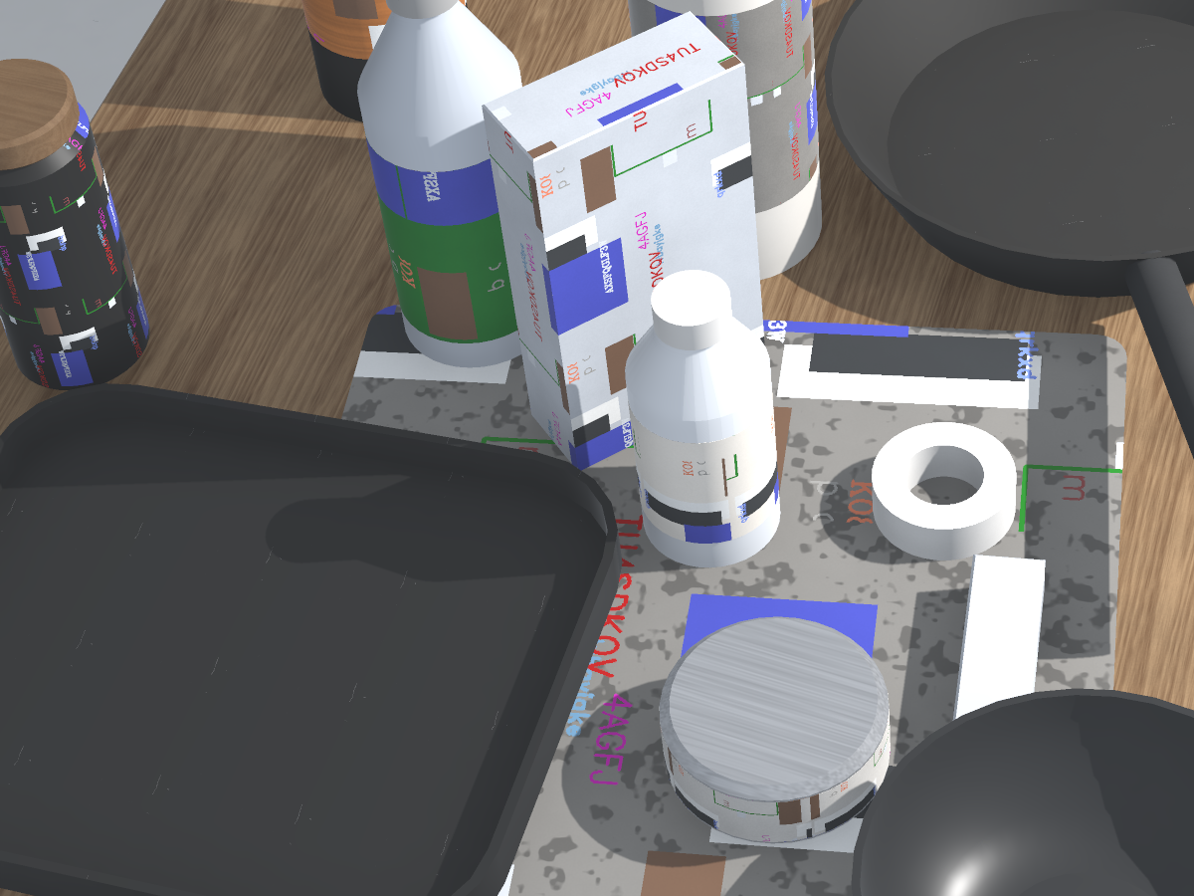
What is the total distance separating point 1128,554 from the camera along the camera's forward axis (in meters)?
1.12

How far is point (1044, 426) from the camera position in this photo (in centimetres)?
117.4

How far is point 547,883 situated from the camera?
1.04 metres

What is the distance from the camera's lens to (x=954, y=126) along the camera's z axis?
129.8cm

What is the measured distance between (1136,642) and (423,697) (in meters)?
0.28

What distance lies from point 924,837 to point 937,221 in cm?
29.8

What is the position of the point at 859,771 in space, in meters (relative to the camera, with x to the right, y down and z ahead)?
(0.095, 0.117, 1.030)

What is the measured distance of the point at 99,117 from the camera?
53.76 inches

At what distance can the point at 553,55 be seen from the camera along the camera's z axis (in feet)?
4.48

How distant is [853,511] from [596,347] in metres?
0.12

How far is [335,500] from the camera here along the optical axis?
117.9cm

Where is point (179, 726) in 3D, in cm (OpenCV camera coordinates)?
(-16.3, 10.8, 110.7)

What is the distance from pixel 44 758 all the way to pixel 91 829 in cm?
4.2

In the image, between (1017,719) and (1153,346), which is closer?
(1017,719)

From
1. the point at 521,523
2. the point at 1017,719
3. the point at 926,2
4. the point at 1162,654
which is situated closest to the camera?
the point at 1017,719

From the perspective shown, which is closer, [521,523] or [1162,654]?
[1162,654]

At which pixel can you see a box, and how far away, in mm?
(619, 214), 1095 mm

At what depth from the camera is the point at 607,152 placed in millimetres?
1071
